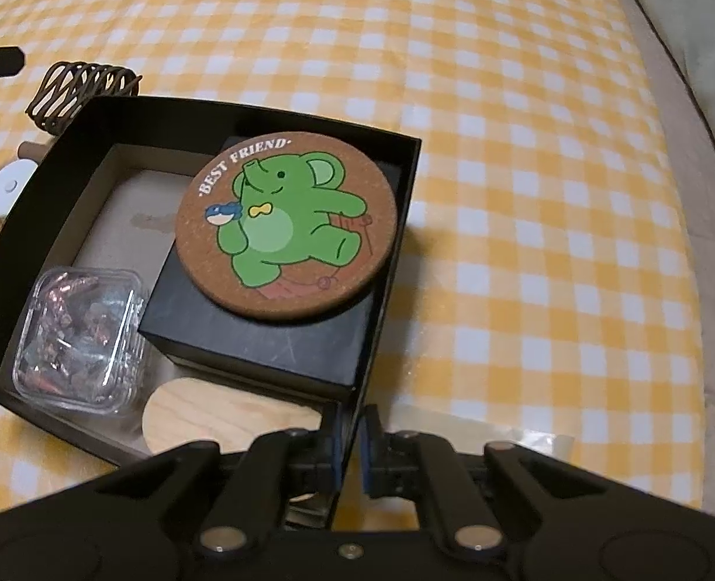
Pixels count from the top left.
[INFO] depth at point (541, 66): 31.9 cm
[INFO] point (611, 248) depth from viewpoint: 26.1 cm
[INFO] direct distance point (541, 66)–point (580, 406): 28.2 cm
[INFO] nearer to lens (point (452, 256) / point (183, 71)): point (452, 256)
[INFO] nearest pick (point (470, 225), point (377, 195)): point (377, 195)
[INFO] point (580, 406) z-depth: 21.9 cm
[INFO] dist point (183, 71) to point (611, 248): 34.9 cm
